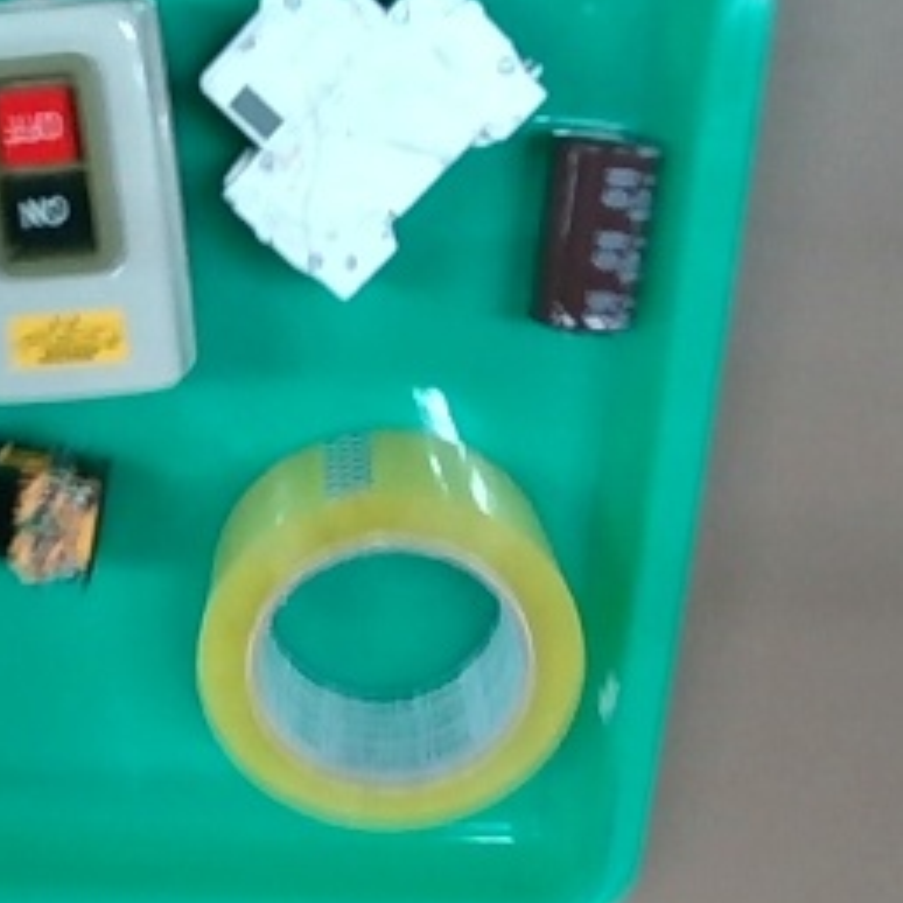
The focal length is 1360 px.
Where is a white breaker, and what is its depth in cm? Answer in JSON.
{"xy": [348, 120], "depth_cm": 33.9}
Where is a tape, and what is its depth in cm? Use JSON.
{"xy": [390, 631], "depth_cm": 44.0}
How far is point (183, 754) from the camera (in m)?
0.460
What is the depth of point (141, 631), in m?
0.441
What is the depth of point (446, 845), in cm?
46.8
